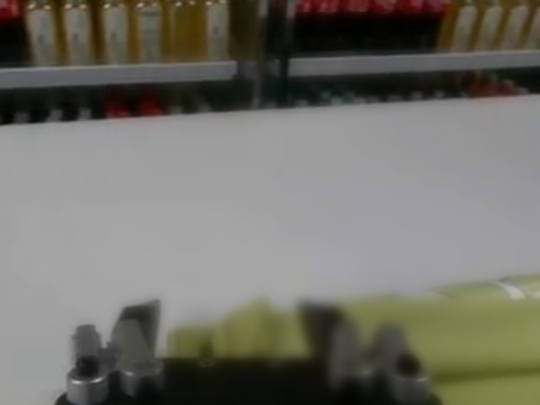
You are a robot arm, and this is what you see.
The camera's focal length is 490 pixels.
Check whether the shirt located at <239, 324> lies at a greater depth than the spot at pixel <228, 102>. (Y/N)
N.
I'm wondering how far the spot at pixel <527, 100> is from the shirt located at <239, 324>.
614 millimetres.
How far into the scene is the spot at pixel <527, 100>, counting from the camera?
711 millimetres.
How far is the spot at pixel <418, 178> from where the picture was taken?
467 millimetres.
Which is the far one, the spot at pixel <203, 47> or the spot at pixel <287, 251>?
The spot at pixel <203, 47>.
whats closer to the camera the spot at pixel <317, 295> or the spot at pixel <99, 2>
The spot at pixel <317, 295>.
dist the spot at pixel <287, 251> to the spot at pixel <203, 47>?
797 millimetres.
